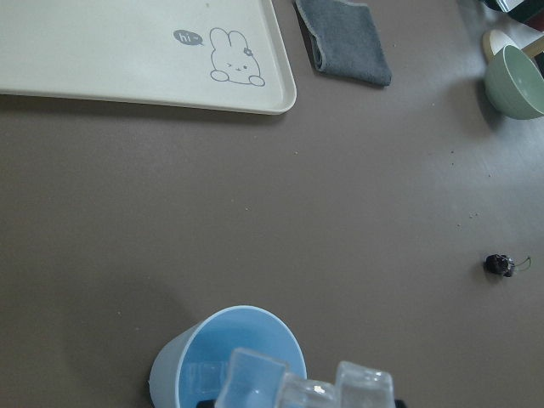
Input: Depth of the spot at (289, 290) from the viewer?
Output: 33.4 cm.
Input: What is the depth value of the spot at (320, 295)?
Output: 35.0 cm.
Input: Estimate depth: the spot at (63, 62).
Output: 29.3 cm.
